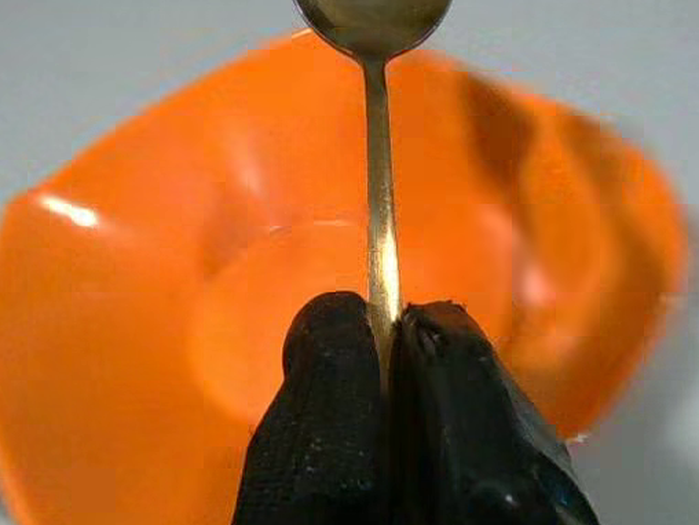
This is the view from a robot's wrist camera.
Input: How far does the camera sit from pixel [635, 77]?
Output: roughly 242 mm
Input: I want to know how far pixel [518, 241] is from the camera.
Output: roughly 199 mm
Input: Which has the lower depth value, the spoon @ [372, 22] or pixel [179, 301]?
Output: the spoon @ [372, 22]
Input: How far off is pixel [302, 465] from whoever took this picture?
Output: roughly 60 mm
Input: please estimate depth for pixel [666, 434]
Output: roughly 171 mm
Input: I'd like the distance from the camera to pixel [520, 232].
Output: roughly 200 mm
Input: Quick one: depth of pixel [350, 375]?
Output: roughly 70 mm
